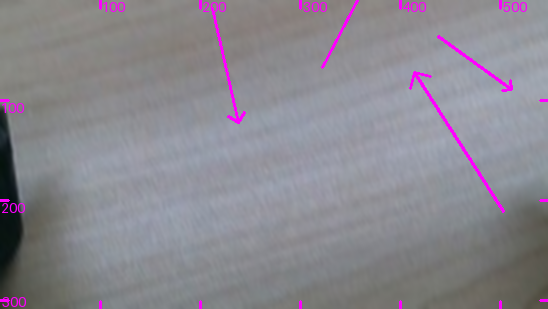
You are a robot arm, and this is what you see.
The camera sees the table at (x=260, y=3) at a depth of 11.4cm.
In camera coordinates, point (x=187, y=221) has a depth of 9.8cm.
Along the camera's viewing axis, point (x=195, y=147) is 10.3cm out.
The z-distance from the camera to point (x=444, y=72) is 11.1cm.
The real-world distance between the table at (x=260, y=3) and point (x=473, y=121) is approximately 4.7cm.
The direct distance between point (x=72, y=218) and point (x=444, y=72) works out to 7.4cm.
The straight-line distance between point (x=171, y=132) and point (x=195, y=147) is 0.5cm.
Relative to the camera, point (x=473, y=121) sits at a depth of 10.7cm.
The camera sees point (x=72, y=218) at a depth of 9.7cm.
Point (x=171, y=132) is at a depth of 10.3cm.
